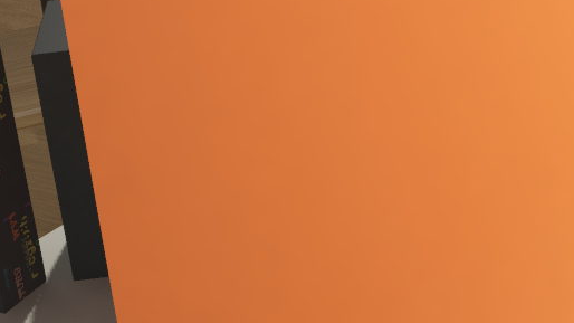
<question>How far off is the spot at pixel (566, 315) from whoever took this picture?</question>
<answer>49.9 centimeters</answer>
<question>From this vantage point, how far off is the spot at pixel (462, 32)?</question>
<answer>44.8 centimeters</answer>
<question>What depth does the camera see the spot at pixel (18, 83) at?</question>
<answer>228.1 centimeters</answer>
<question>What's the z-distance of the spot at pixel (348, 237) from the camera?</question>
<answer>47.9 centimeters</answer>
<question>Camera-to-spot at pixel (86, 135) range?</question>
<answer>45.5 centimeters</answer>
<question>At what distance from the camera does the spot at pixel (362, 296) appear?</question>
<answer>49.0 centimeters</answer>
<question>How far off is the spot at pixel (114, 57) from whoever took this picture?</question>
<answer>44.4 centimeters</answer>
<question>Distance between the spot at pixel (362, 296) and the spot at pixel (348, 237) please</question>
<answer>2.5 centimeters</answer>
